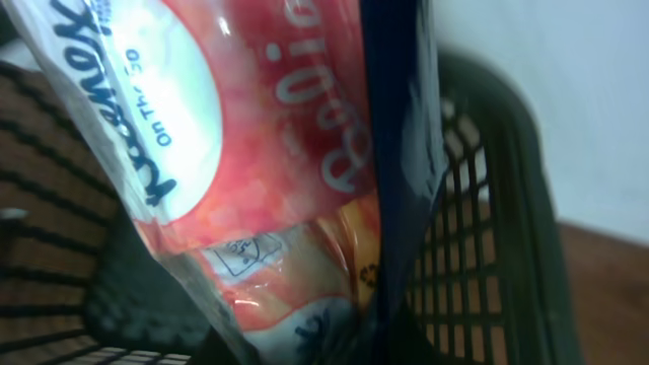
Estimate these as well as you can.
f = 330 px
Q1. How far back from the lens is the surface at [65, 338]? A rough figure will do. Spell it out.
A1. thirty-two centimetres

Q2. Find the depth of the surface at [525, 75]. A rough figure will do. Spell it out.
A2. thirty-one centimetres

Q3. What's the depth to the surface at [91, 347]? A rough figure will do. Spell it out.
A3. thirty-four centimetres

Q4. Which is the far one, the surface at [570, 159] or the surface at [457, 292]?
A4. the surface at [570, 159]

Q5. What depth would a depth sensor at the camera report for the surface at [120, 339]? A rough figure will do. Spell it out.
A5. thirty-seven centimetres

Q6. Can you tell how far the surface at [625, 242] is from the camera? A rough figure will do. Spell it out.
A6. fifty-four centimetres

